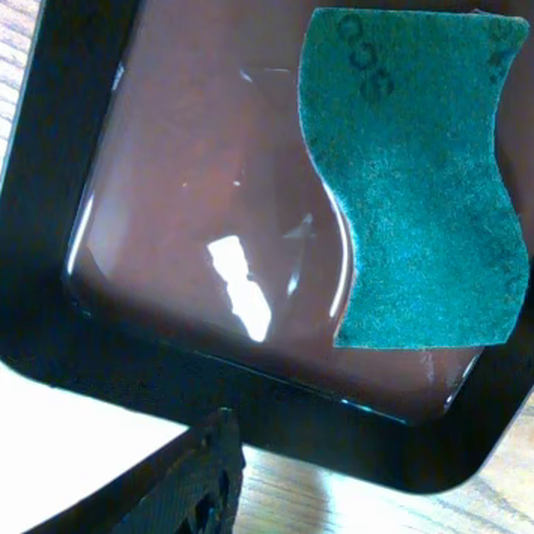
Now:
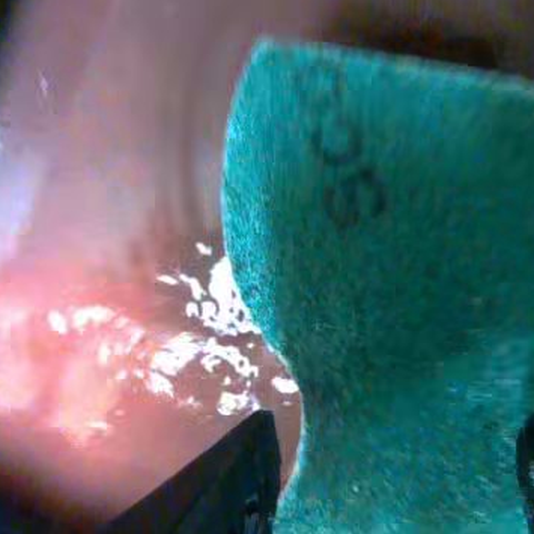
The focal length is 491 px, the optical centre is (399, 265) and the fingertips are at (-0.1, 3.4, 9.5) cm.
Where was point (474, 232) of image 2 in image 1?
[440, 95]
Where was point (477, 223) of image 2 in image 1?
[441, 89]
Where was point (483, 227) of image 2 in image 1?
[444, 91]
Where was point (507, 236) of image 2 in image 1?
[458, 95]
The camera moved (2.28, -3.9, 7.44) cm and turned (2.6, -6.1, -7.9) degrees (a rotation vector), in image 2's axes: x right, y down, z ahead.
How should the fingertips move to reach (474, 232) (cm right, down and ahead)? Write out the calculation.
In image 1: (440, 95)
Lens distortion: small
Corrected for the turn = (440, 95) rotated by (-2.6, 6.1, 7.9) degrees = (514, 128)
Disparity in y = 128 - 232 = -104 px
Pixels from centre = 128 - 265 = -137 px
Depth = (focal length * move down - pixels from centre * move ahead) / disparity = (491 * (-3.9) - (-137) * 7.44) / (-104) = (-1914.9 - (-1019.28)) / (-104) = -895.62 / (-104) = 8.6 cm
Right of the camera = (x - centre x) * depth / focal length = (474 - 399) * 8.6 / 491 = 1.3 cm
Down from the camera = (y - centre y) * depth / focal length = (232 - 265) * 8.6 / 491 = -0.6 cm
Offset = (right, down, depth) - fingertips = (1.3, -0.6, 8.6) - (-0.1, 3.4, 9.5) = (1.4, -4.0, -0.9) cm
Would the fingertips close on that exact spot? no
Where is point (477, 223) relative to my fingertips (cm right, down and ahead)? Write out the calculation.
In image 1: (441, 89)
Lens distortion: small
Corrected for the turn = (441, 89) rotated by (-2.6, 6.1, 7.9) degrees = (516, 122)
Disparity in y = 122 - 223 = -101 px
Pixels from centre = 122 - 265 = -143 px
Depth = (focal length * move down - pixels from centre * move ahead) / disparity = (491 * (-3.9) - (-143) * 7.44) / (-101) = (-1914.9 - (-1063.92)) / (-101) = -850.98 / (-101) = 8.4 cm
Right of the camera = (x - centre x) * depth / focal length = (477 - 399) * 8.4 / 491 = 1.3 cm
Down from the camera = (y - centre y) * depth / focal length = (223 - 265) * 8.4 / 491 = -0.7 cm
Offset = (right, down, depth) - fingertips = (1.3, -0.7, 8.4) - (-0.1, 3.4, 9.5) = (1.4, -4.1, -1.1) cm
Would the fingertips close on that exact spot? no
